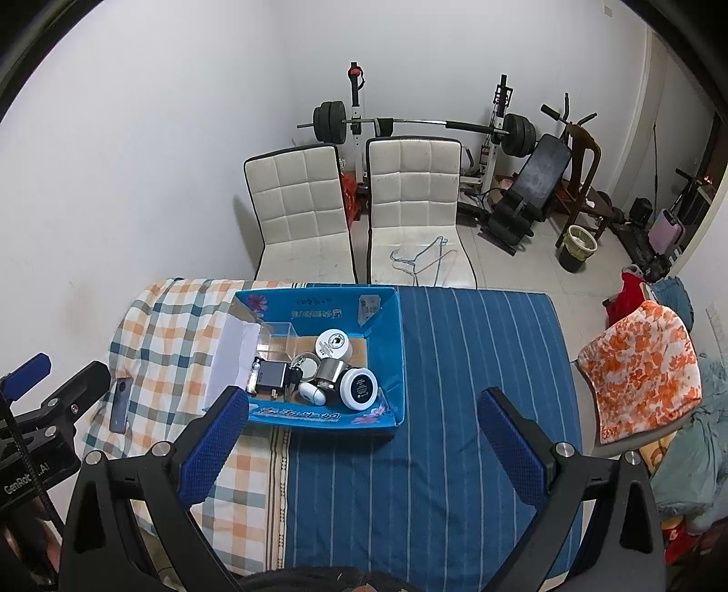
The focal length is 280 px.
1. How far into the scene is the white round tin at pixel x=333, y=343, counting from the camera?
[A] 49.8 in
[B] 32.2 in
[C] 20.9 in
C
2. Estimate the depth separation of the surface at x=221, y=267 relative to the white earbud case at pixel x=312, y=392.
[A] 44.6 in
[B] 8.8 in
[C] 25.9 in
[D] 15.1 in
C
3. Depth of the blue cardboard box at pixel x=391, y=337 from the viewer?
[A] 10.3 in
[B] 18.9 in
B
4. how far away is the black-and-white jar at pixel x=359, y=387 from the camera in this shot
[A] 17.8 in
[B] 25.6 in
A
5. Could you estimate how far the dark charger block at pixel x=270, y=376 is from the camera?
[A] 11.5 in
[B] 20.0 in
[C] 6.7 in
B
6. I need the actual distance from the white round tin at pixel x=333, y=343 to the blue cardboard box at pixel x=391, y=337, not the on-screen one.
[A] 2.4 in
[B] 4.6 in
B
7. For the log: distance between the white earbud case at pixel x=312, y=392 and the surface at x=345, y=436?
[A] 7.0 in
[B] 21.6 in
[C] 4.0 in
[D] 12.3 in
C
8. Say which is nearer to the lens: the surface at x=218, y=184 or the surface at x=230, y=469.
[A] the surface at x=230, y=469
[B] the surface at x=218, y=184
A
